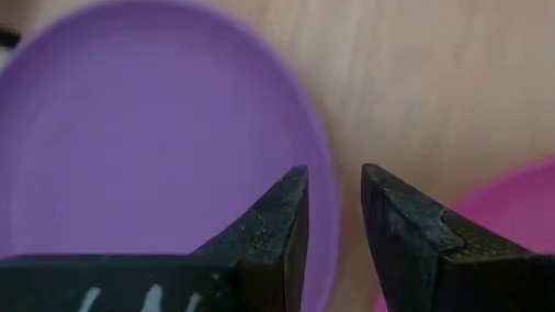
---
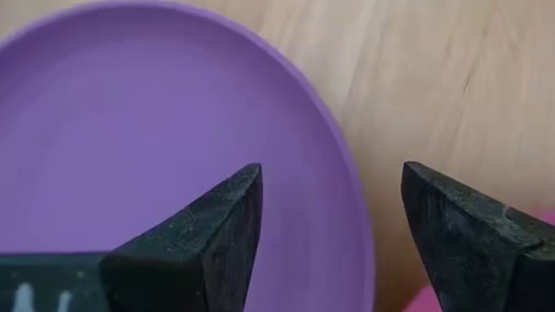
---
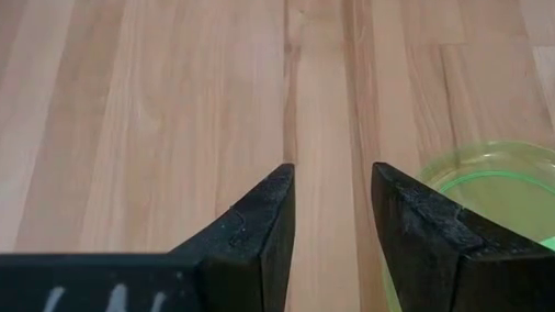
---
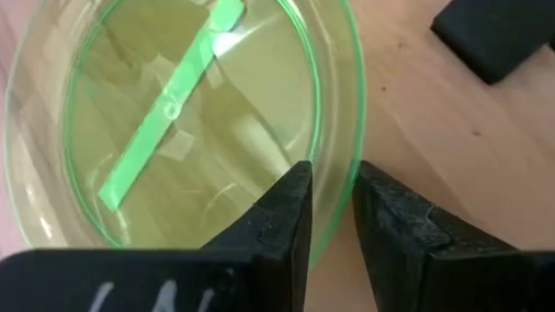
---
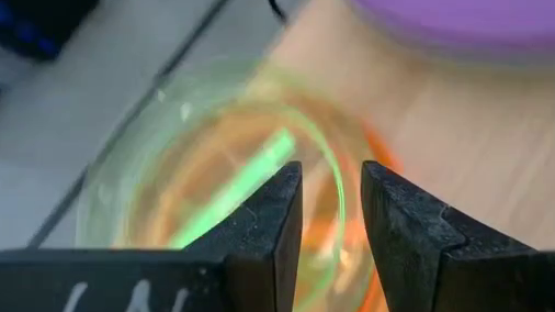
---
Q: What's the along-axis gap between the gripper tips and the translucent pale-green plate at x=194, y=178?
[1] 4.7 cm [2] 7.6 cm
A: 2
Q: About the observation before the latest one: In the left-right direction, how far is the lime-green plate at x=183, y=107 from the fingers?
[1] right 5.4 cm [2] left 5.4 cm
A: 2
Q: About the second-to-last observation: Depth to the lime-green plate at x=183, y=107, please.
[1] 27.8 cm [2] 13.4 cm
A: 2
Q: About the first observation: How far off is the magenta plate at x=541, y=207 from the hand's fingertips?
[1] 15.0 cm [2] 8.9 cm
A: 2
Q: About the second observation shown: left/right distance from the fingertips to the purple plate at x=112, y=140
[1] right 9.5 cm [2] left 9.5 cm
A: 2
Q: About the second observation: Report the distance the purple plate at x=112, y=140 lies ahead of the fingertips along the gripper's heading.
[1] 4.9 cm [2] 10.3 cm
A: 1
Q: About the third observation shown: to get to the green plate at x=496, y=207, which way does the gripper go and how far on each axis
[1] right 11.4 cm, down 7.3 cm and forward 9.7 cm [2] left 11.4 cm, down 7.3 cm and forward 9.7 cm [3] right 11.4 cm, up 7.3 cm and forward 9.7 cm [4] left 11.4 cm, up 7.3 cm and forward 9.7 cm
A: 1
